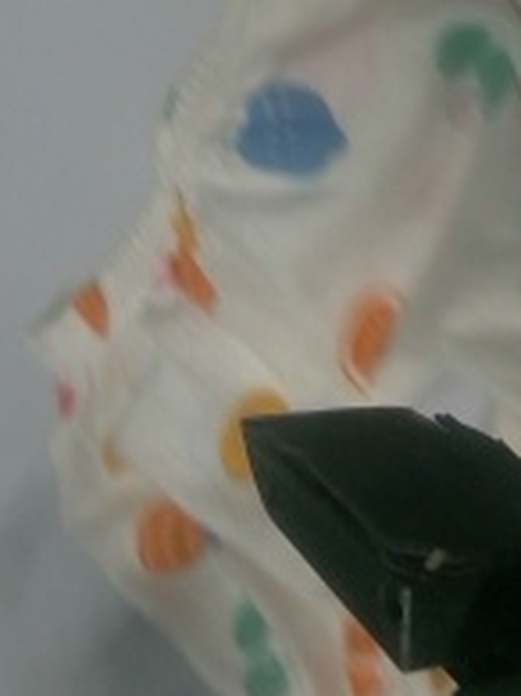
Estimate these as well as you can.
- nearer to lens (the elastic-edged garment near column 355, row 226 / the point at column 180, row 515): The elastic-edged garment near column 355, row 226.
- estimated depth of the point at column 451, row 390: 208 millimeters.
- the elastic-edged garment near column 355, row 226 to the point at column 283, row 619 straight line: 135 millimeters.
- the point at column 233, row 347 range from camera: 240 millimeters.
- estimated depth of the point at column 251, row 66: 198 millimeters.
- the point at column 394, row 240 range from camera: 197 millimeters.
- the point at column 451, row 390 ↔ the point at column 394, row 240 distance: 42 millimeters.
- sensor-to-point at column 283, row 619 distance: 268 millimeters.
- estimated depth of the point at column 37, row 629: 366 millimeters.
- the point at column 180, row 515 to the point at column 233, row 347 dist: 72 millimeters.
